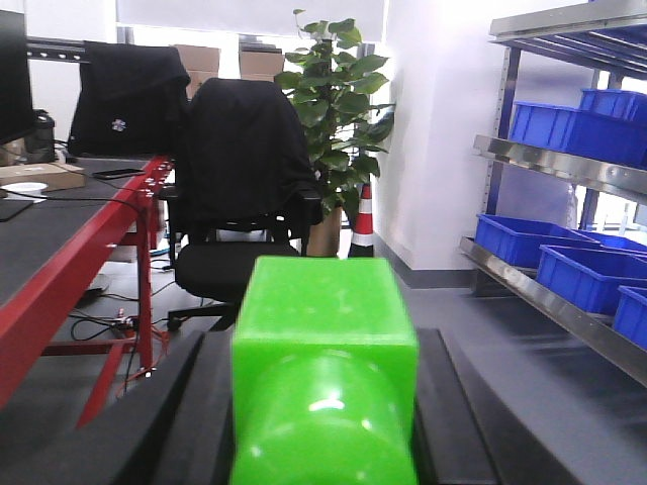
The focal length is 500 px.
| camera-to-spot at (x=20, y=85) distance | 1.28 m |
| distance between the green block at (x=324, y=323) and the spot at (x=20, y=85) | 1.44 m |
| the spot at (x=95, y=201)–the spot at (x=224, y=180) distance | 0.84 m |
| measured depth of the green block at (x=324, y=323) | 0.09 m |
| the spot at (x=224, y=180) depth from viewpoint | 2.13 m |
